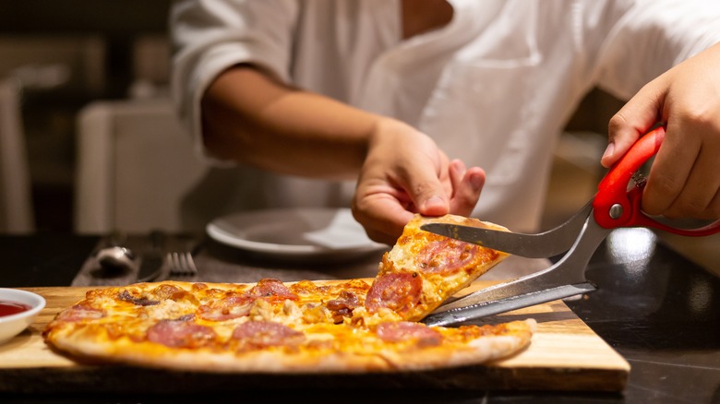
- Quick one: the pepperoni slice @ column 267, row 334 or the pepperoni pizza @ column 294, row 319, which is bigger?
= pepperoni pizza
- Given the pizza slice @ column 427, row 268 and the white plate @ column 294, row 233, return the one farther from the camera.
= white plate
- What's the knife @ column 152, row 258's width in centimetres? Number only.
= 1.9
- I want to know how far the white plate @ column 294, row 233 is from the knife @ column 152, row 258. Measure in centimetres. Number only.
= 15.1
